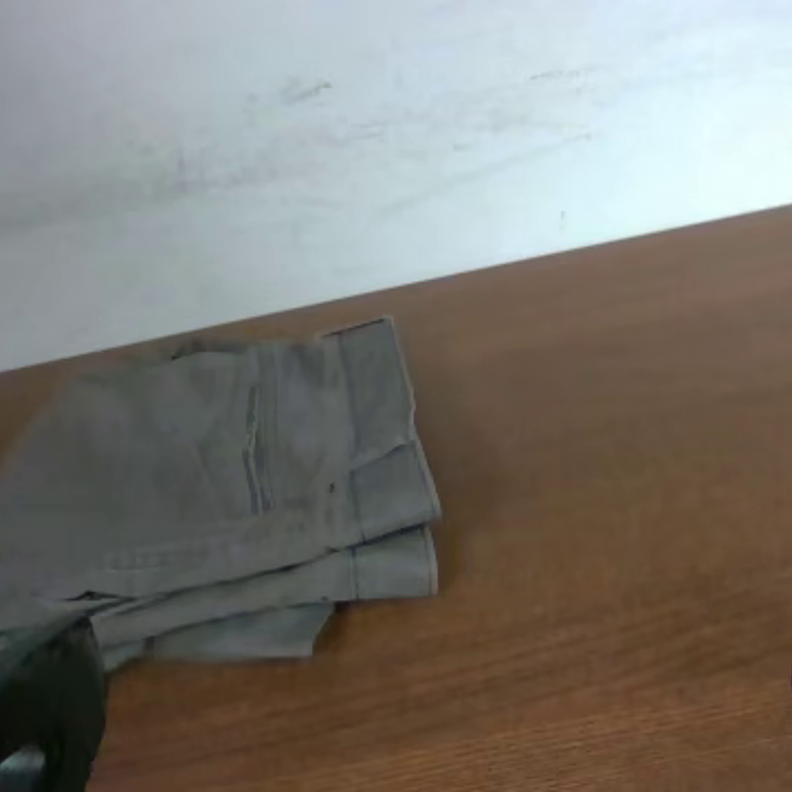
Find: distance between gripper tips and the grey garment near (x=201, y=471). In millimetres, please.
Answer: 328 mm
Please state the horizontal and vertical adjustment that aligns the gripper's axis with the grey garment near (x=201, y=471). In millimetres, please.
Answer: 140 mm to the left; 137 mm down
